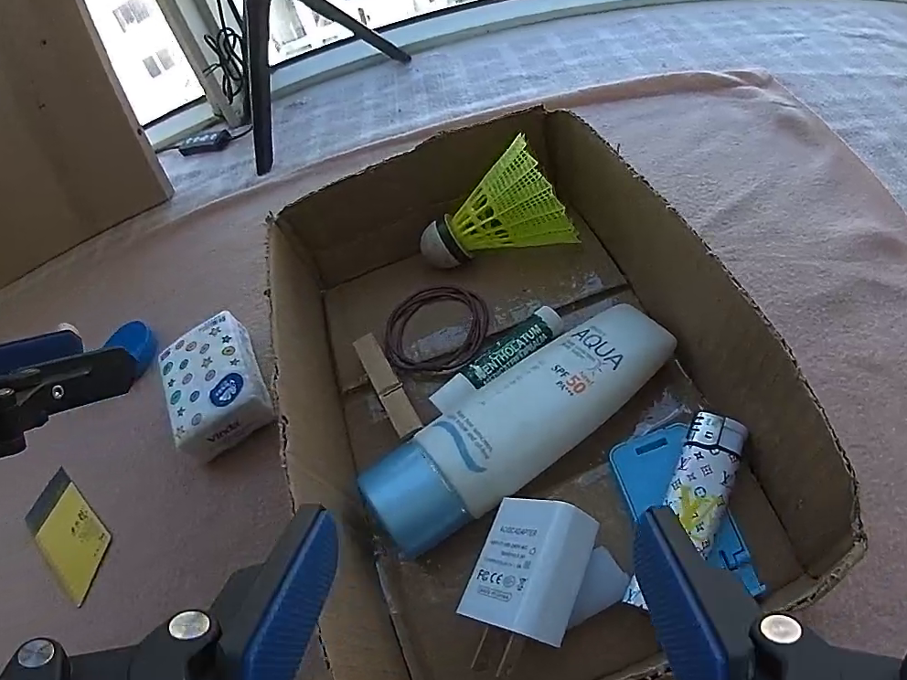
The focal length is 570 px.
If the small white bottle seen at (517, 425) tows the yellow card seen at (70, 536) behind it, which way is the pair heading in the image, left or right? Answer: right
Would moving the small white bottle seen at (517, 425) rightward in the camera view bring it horizontally closer to the yellow card seen at (70, 536)? Answer: no
If the photo is trimmed a little at a time from the top, which of the small white bottle seen at (517, 425) or the yellow card seen at (70, 536) gets cut off first? Answer: the small white bottle
